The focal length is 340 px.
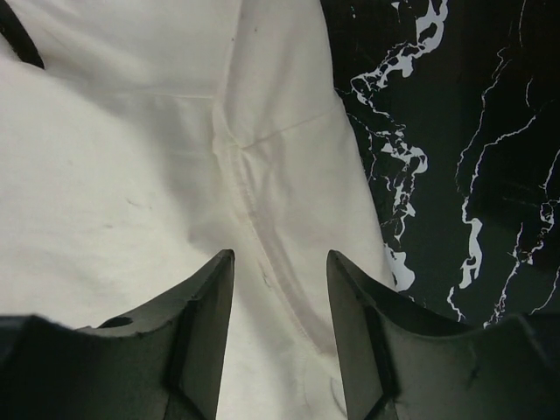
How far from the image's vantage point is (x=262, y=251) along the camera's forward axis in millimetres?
221

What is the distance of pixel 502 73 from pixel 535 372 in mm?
210

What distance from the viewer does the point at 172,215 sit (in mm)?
209

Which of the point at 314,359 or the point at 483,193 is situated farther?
the point at 314,359

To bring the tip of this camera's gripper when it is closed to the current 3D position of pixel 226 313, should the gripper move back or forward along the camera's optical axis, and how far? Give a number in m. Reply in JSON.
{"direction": "back", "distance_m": 0.022}

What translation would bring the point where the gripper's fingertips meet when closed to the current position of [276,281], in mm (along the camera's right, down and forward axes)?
(-3, 26, 79)

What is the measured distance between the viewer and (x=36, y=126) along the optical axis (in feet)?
0.616

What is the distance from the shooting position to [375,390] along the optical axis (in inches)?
2.94

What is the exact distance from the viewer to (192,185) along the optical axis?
0.669 ft

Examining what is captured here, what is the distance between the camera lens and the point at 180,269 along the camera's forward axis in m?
0.221

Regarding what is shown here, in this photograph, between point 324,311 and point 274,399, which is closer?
point 324,311

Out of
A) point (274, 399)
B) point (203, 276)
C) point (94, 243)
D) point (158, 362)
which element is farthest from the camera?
point (274, 399)

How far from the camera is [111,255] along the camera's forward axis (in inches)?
8.51

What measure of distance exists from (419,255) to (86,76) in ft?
0.739

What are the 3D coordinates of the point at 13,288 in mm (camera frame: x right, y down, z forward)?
(-176, 49, 220)

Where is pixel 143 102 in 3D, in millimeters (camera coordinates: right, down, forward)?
(-77, -61, 187)

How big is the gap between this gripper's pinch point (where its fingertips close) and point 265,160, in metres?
0.073

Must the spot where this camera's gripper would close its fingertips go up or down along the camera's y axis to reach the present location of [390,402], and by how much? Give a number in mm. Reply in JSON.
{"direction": "down", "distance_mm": 19}

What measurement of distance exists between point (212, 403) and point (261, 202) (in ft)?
0.408

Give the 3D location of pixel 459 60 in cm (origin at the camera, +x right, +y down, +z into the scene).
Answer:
(9.8, -8.5, 18.8)

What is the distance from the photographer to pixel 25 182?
198 millimetres

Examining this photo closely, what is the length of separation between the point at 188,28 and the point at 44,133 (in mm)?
100

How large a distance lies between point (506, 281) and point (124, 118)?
0.882ft

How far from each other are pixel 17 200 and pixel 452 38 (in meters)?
0.266

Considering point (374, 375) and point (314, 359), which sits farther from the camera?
point (314, 359)

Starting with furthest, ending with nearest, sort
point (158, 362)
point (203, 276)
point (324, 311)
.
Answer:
point (324, 311), point (203, 276), point (158, 362)

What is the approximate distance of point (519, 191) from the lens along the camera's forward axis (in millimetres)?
216
